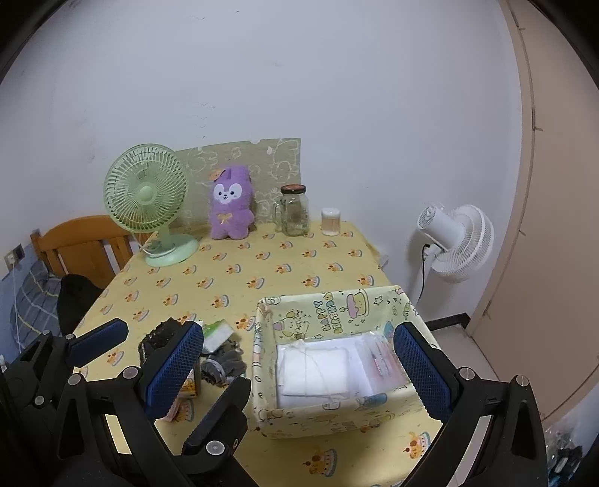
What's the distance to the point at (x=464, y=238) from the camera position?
61.0cm.

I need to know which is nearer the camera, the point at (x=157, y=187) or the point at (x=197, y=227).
The point at (x=157, y=187).

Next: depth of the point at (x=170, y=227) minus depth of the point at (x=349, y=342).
42.3cm.

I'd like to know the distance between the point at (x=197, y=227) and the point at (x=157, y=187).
31.7cm.

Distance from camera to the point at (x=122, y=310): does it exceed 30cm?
Yes.

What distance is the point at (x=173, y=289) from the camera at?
46.0cm.

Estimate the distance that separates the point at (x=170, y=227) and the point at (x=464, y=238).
101.3cm.

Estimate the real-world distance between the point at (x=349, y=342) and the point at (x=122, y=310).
46.4cm.

